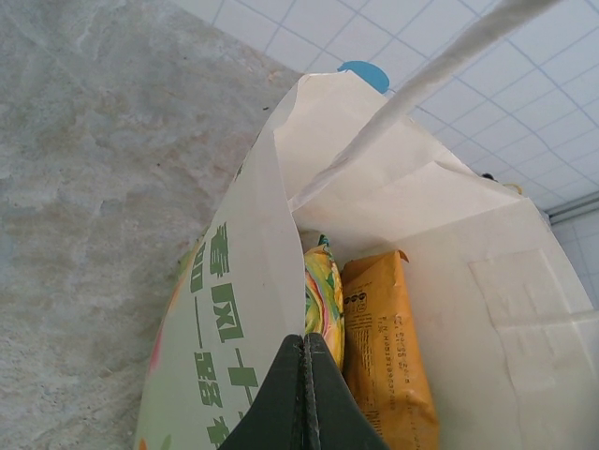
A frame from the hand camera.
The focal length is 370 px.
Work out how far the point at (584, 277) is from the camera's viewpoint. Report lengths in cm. Maybe 80.5 centimeters.
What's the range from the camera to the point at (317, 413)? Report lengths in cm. Roughly 5.9 centimeters from the viewpoint.
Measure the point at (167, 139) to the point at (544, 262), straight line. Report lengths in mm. It comes to 347 millimeters.
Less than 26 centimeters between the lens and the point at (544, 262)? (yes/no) Yes
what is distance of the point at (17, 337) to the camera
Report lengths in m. The camera is 0.262 meters from the point at (17, 337).
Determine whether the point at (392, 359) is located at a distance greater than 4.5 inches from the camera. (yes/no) Yes
